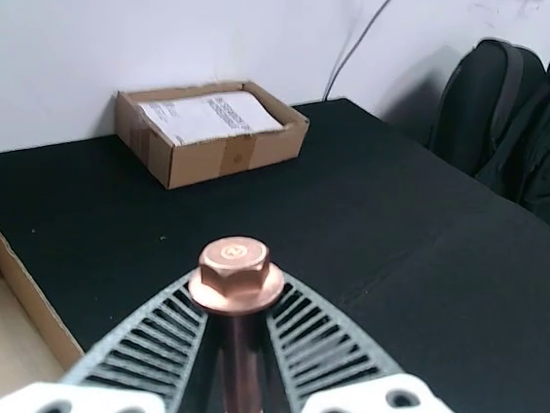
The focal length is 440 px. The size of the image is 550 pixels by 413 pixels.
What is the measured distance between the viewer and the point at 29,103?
436 millimetres

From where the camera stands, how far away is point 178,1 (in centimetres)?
48.1

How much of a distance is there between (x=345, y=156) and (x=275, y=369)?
60.9cm

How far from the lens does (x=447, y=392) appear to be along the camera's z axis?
38.5 centimetres

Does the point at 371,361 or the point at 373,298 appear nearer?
the point at 371,361

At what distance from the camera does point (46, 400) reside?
75 mm

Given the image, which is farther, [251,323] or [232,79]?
[232,79]

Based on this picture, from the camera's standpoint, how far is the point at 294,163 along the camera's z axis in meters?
0.615

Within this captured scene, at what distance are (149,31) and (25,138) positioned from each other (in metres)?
0.170

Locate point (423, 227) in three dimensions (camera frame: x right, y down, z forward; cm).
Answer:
(19.7, 2.8, 58.7)

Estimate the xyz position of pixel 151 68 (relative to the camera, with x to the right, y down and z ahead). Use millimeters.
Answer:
(-142, -158, 506)

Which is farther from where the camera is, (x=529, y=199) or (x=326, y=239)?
(x=529, y=199)

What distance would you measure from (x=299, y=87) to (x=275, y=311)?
2.117 ft

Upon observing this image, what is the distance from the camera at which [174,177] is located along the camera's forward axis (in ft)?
1.546

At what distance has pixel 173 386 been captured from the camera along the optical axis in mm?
85

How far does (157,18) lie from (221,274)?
1.457 ft

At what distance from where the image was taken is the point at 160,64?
0.511 m

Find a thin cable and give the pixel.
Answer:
(369, 25)
